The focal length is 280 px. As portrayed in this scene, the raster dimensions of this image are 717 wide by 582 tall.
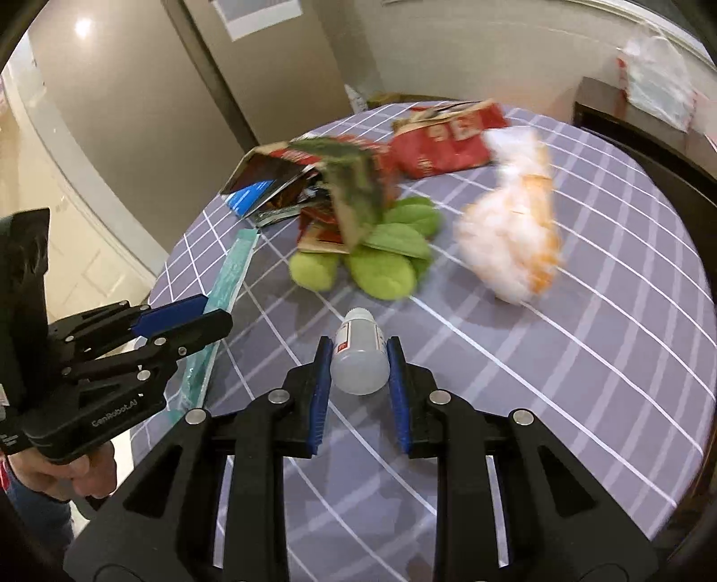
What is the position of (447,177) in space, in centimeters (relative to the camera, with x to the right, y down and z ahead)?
(7.7, -8.7, 22.3)

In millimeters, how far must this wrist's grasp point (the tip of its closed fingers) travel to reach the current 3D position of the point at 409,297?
52

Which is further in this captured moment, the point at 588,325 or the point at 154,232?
the point at 154,232

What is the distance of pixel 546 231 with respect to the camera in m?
0.12

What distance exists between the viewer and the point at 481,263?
13.1 cm

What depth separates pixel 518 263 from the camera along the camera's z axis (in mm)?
122

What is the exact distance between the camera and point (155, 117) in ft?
1.70

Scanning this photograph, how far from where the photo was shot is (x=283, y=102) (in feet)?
2.60

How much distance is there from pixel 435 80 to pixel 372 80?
40.2 cm

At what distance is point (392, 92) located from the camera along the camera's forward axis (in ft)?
3.80

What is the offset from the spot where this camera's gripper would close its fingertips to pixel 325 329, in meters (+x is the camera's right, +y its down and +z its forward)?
(-0.023, -0.003, 0.039)

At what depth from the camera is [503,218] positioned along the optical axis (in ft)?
0.42

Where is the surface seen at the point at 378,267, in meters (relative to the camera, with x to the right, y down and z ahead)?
(0.011, -0.005, 0.164)

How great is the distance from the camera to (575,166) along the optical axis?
188 millimetres

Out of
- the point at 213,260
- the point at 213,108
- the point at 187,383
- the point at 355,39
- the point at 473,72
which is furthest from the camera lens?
the point at 355,39

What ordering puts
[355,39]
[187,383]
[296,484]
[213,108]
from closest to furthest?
[296,484] → [187,383] → [213,108] → [355,39]

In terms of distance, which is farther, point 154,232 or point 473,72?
point 473,72

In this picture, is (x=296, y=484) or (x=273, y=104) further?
(x=273, y=104)

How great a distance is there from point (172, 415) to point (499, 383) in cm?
21.7

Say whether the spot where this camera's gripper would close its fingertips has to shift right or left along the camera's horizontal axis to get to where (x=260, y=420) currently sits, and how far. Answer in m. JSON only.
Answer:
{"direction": "left", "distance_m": 0.029}

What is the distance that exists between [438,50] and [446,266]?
1.22 meters

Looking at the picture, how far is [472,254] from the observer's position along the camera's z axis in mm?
134

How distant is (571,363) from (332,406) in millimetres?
133

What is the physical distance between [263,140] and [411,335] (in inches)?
35.33

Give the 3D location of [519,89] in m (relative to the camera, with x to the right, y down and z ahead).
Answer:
(0.623, -0.729, 0.761)

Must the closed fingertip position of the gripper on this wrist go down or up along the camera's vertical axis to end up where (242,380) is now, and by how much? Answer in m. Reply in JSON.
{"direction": "down", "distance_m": 0.032}

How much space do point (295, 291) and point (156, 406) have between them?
0.409ft
